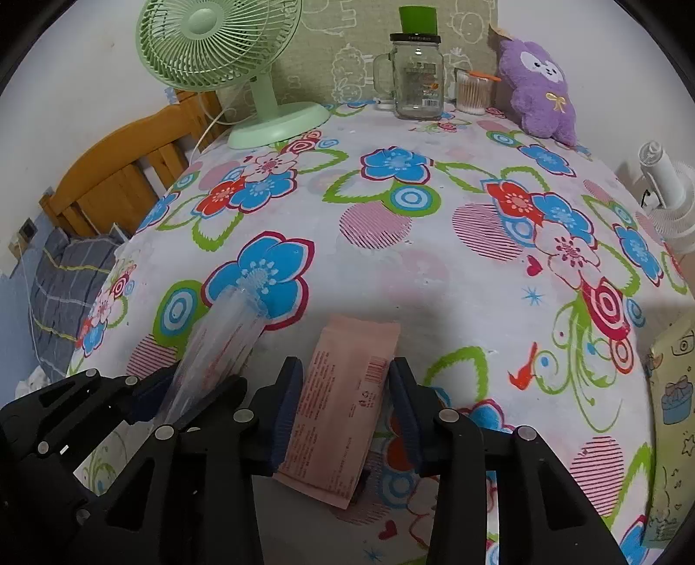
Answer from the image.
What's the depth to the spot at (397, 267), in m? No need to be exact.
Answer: It's 0.17 metres away.
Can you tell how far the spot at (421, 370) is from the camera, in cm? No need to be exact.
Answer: Approximately 13 centimetres.
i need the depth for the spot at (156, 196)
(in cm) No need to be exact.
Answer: Approximately 59 centimetres.
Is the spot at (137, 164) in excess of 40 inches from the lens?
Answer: No.
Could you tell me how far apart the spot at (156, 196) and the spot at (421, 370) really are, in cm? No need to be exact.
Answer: About 81 centimetres, straight-line.
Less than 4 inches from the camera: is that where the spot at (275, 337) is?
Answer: No.
